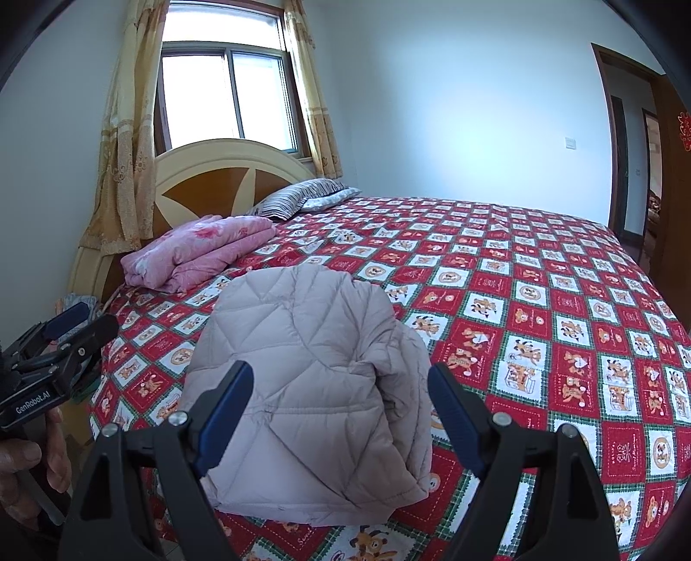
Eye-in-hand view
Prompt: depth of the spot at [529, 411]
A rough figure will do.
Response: 25 centimeters

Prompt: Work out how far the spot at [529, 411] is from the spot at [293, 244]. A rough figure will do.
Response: 86 centimeters

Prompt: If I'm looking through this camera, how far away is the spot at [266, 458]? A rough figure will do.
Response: 17 centimeters

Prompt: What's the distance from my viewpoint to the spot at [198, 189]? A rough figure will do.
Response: 119 centimeters

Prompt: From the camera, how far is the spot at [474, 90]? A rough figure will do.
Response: 145 centimeters

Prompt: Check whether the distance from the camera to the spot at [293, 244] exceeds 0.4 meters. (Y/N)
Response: Y

